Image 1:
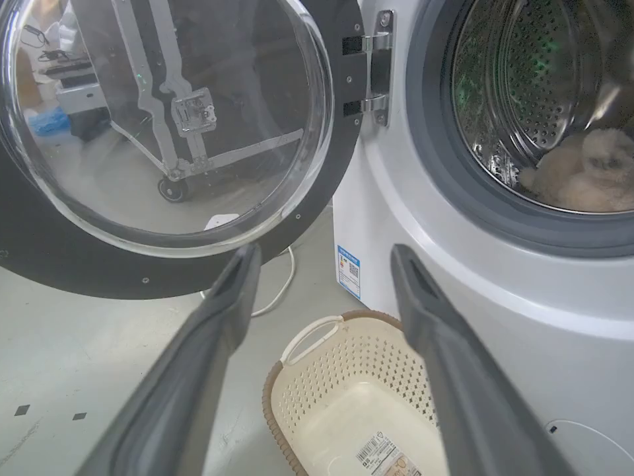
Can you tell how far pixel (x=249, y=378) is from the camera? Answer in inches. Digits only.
23.7
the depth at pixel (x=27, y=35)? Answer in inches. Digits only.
9.9
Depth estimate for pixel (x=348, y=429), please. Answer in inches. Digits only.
20.2
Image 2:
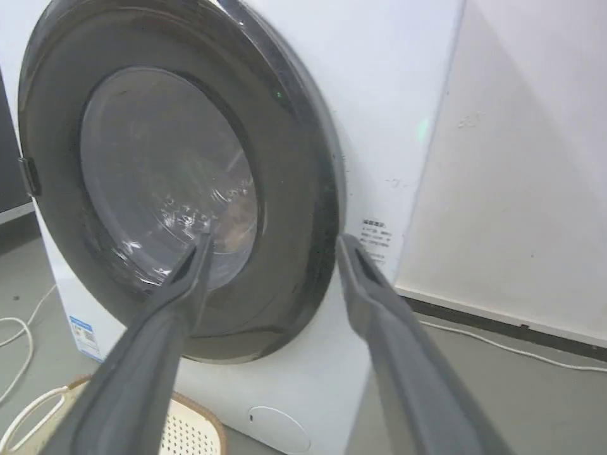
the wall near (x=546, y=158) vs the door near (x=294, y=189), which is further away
wall
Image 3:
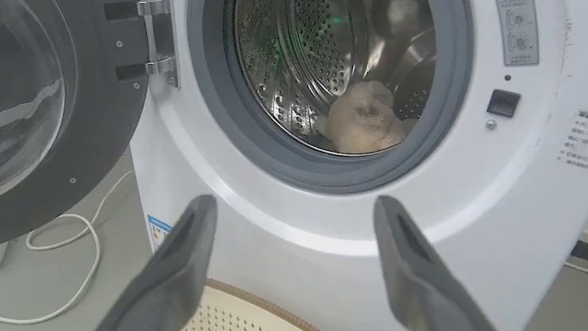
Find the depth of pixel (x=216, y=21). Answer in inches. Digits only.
19.9
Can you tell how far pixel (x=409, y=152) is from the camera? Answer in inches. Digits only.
16.4
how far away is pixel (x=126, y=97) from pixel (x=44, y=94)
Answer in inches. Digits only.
4.2
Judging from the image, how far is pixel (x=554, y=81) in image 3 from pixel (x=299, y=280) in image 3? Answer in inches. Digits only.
15.8
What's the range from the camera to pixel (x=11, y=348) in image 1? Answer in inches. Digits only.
27.1
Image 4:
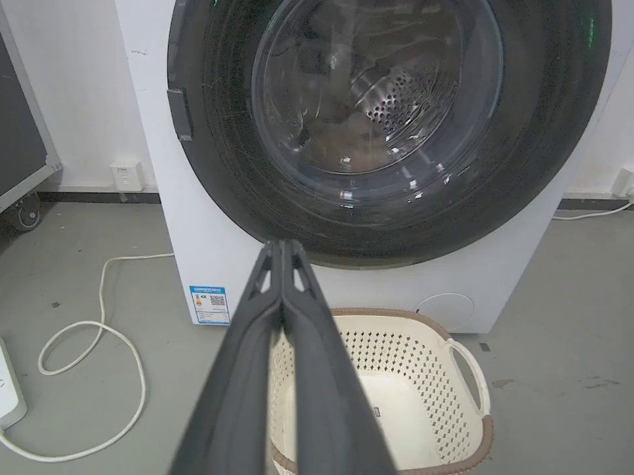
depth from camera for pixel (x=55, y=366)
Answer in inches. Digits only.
23.7
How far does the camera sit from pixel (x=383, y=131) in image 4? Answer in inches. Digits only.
18.6
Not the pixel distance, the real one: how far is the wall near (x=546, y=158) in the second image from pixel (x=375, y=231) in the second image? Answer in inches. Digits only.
24.6
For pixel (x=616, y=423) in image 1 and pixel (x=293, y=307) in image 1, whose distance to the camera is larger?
pixel (x=293, y=307) in image 1
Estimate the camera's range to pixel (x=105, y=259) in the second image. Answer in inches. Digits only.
17.9
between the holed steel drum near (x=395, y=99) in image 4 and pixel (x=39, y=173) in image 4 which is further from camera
pixel (x=39, y=173) in image 4
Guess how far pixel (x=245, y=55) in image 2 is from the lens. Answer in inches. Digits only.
10.1
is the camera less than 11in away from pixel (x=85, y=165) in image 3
nope
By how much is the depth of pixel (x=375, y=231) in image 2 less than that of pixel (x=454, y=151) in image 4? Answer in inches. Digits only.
5.5
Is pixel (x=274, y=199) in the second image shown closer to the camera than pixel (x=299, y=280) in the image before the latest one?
yep
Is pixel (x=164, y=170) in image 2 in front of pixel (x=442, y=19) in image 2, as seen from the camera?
nope
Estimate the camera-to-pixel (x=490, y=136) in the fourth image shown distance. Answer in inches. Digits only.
16.4
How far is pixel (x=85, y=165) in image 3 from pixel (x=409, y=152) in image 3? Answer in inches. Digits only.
16.2
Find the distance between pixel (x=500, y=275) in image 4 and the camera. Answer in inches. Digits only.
23.3
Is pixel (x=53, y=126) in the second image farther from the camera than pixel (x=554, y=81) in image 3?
yep
